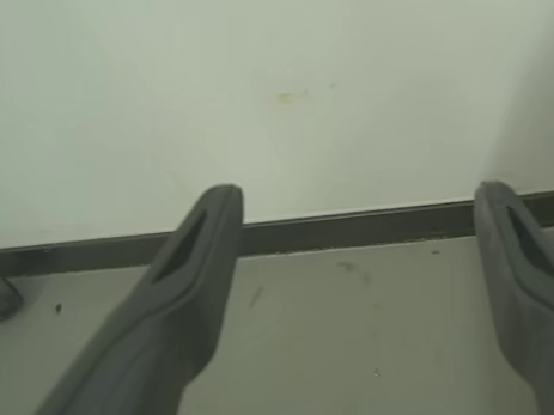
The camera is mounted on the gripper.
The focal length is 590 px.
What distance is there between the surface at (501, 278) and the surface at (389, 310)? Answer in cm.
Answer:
about 52 cm
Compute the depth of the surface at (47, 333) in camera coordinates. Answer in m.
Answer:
about 0.75 m
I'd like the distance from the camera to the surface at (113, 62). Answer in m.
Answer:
about 0.57 m
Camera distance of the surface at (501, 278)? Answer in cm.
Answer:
about 9 cm
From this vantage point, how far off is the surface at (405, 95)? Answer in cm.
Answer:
about 52 cm
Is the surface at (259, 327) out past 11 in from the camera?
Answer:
yes
